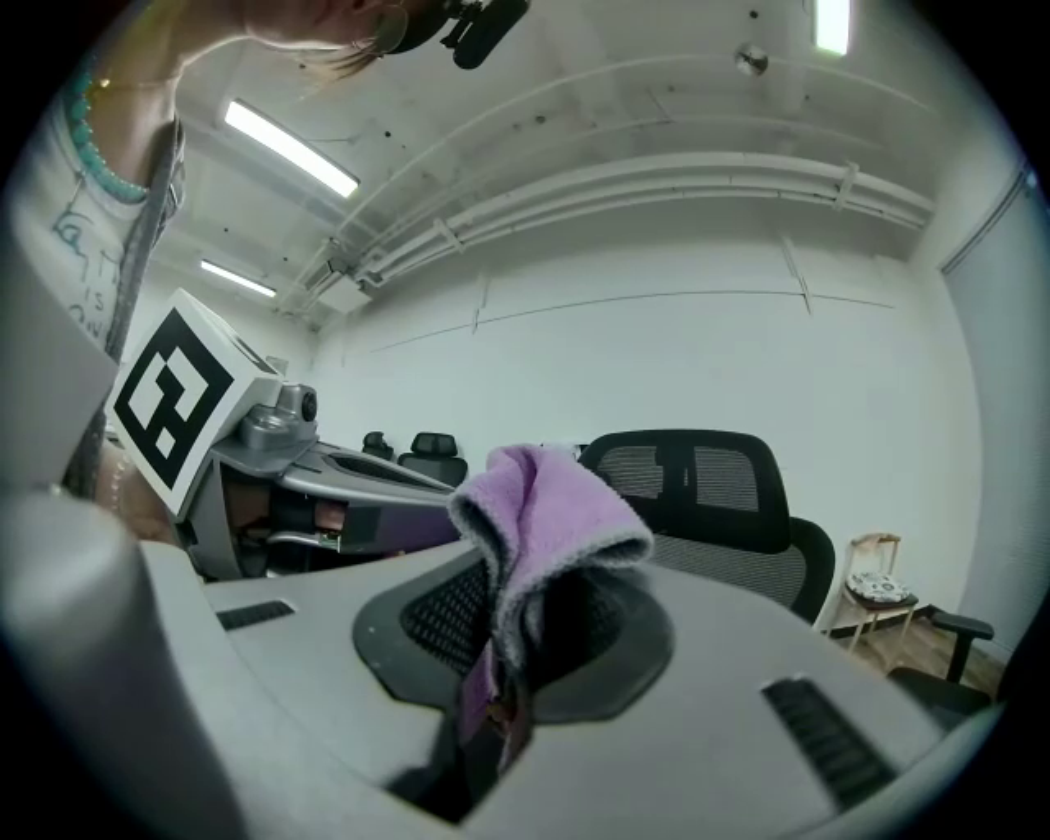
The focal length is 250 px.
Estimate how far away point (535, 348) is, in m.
1.726
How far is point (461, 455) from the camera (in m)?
1.834
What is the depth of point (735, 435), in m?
0.303
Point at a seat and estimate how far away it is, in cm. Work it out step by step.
Position in the image: (435, 450)
Opposite edges: (412, 445), (467, 467)
Span in pixels = sqrt((467 - 412)^2 + (467 - 445)^2) = 59 px
Real span ≈ 44.9 cm
Depth = focal length * real span / span in pixels = 250 * 44.9 / 59 = 190.3 cm
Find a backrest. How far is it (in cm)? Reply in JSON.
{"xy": [712, 488], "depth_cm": 31.2}
